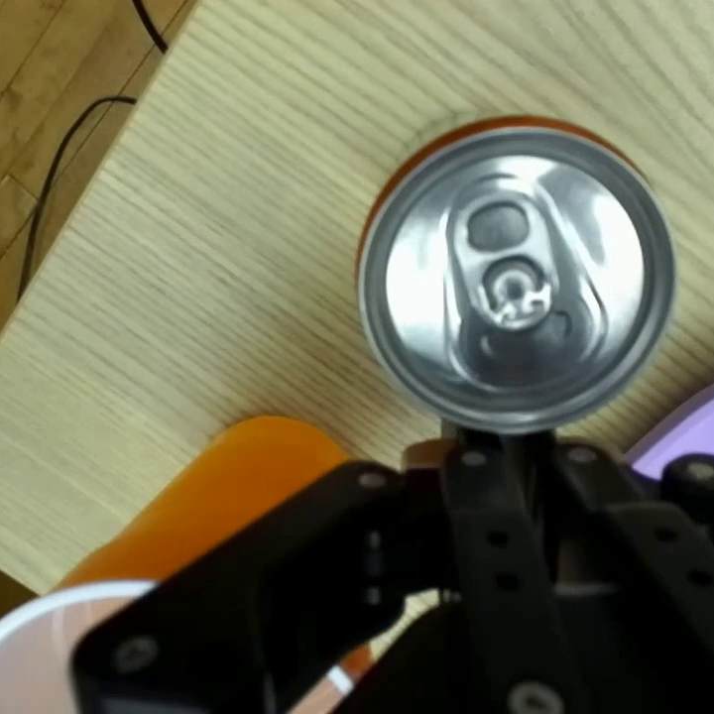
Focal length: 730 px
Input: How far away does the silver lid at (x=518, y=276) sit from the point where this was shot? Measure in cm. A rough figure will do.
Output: 13
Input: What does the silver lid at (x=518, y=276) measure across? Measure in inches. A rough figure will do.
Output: 2
